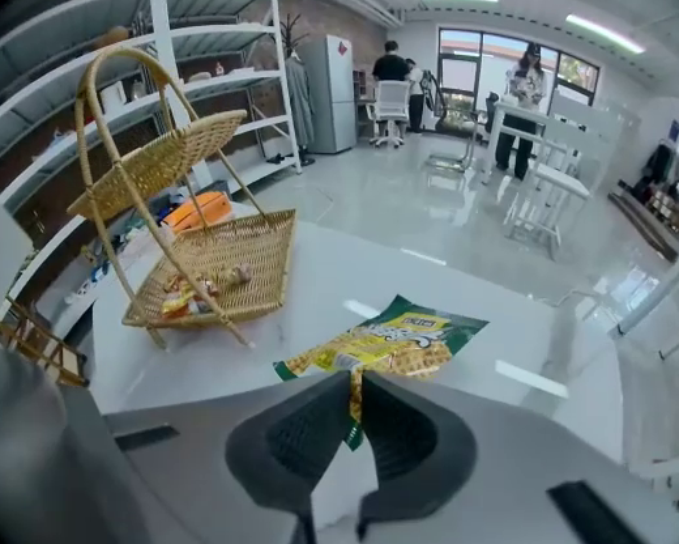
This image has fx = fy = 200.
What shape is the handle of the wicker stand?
The handle is a tall, curved arch.

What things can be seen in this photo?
In view are a two-tier wicker basket, a green and yellow snack packet, a white table, metal shelves, a refrigerator, chairs and a few people.

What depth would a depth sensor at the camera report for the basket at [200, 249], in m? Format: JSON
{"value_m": 0.353}

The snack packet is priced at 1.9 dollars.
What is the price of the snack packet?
The snack packet is priced at 1.9 dollars.

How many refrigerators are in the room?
There is one refrigerator.

